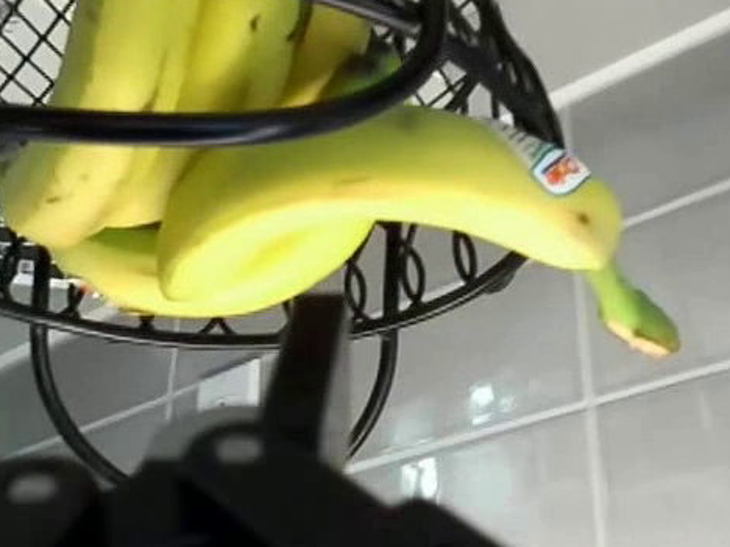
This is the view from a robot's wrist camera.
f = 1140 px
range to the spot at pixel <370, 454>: 750 mm
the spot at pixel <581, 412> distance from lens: 645 mm
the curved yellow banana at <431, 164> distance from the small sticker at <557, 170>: 39 mm
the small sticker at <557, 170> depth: 338 mm
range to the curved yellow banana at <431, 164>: 332 mm
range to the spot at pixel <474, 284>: 450 mm
